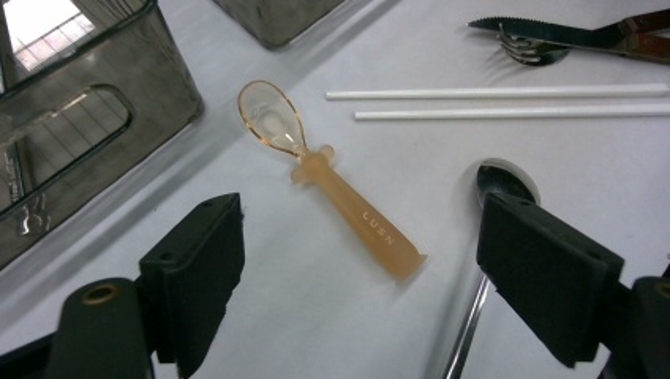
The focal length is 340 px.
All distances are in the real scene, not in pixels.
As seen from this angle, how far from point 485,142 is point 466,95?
3.2 centimetres

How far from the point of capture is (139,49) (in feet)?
0.430

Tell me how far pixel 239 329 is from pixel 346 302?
5.2 centimetres

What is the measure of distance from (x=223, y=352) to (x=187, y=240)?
0.356 ft

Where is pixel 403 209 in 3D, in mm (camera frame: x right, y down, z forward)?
(37, 10, 185)

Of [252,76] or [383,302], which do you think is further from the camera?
[252,76]

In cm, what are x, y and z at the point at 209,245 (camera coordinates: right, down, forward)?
(-2.8, 1.2, 7.5)

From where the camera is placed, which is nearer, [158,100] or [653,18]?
[158,100]

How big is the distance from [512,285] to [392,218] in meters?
0.098

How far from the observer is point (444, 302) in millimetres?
171

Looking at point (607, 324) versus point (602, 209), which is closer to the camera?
point (607, 324)

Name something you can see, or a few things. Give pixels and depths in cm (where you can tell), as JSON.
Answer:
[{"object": "metal spoon", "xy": [493, 185]}, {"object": "amber plastic spoon", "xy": [332, 180], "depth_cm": 17.8}, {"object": "white table", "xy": [316, 316], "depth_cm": 16.5}]

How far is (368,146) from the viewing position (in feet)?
0.641

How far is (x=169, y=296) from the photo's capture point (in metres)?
0.063

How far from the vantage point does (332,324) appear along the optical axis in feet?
0.540

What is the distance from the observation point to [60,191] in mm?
152

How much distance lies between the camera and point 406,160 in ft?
0.637

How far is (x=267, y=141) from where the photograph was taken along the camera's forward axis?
0.191m
